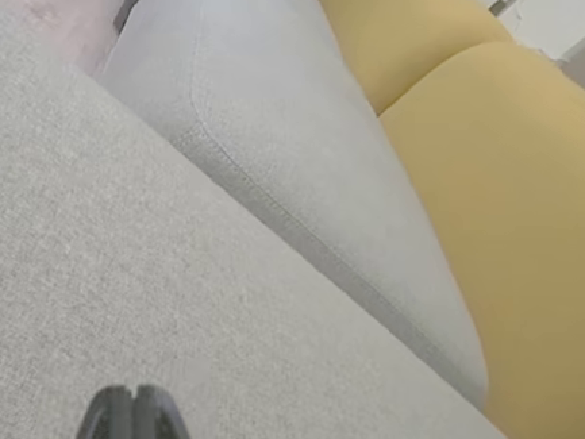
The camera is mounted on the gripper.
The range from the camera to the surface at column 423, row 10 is 6.7 ft.
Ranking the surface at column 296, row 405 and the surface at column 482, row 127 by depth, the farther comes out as the surface at column 482, row 127.
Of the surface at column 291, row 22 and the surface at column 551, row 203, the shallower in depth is the surface at column 551, row 203.
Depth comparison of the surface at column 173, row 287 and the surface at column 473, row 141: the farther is the surface at column 473, row 141.
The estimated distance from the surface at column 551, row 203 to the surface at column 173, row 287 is 3.2 ft.
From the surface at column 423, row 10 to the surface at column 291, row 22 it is 2.4 ft.
